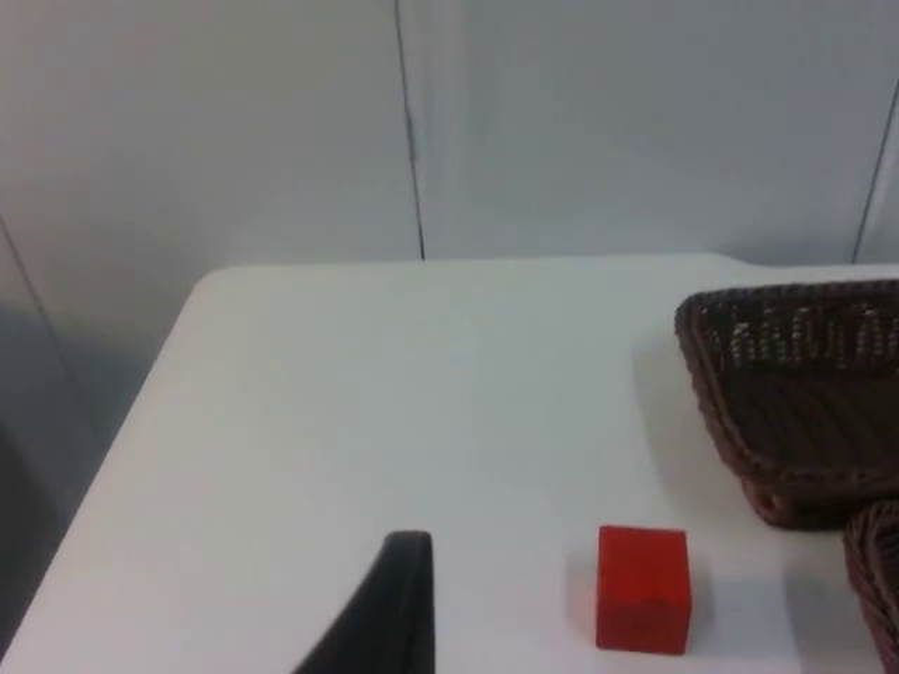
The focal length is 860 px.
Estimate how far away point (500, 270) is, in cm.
79.7
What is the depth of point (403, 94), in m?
0.712
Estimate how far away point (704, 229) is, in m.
0.783
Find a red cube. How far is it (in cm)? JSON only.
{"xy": [642, 587], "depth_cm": 46.0}
